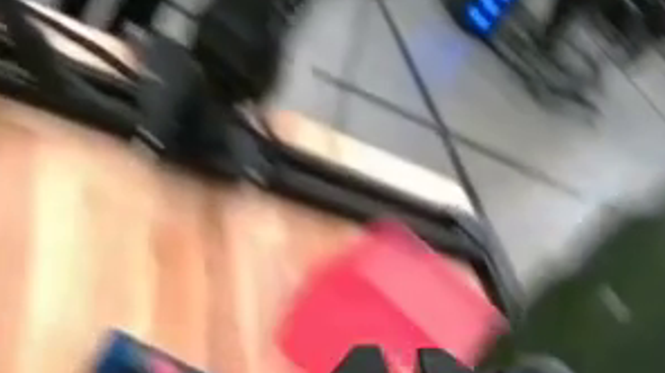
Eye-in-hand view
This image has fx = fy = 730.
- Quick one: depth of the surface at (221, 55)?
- approx. 0.65 meters
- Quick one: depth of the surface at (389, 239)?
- approx. 0.70 meters
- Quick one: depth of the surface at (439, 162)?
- approx. 3.44 meters
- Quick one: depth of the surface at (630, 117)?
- approx. 5.29 meters
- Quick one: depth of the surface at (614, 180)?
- approx. 4.63 meters
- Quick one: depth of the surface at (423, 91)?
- approx. 4.03 meters
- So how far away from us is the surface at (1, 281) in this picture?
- approx. 0.49 meters
